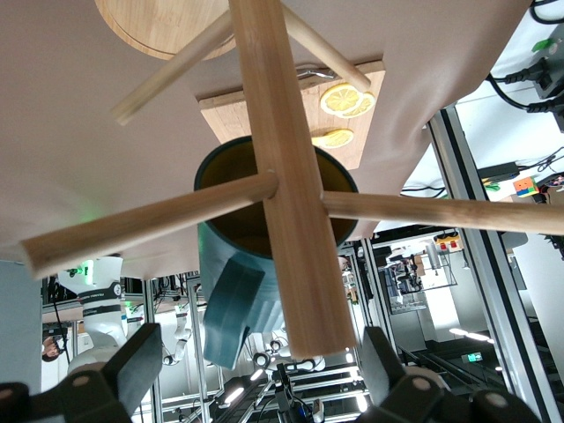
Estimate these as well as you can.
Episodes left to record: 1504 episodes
Question: Distance of the post at (x=282, y=175) from camera < 75 millimeters?
Answer: no

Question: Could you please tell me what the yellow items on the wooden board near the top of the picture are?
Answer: Lemon slices

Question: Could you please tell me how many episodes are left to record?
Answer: 1504 episodes

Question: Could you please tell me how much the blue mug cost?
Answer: I'm sorry, but the mug's price can't be told from the photo.

Question: Give me the range from the camera to pixel (x=387, y=70).
Answer: About 444 millimeters.

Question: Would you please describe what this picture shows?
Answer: A wooden stand with pegs is in front of a blue mug on a table, with a round wooden board and a board of lemon slices nearby, black gripper fingers at the bottom edge, and a lab with robot arms and metal frames in the background, all seen upside down.

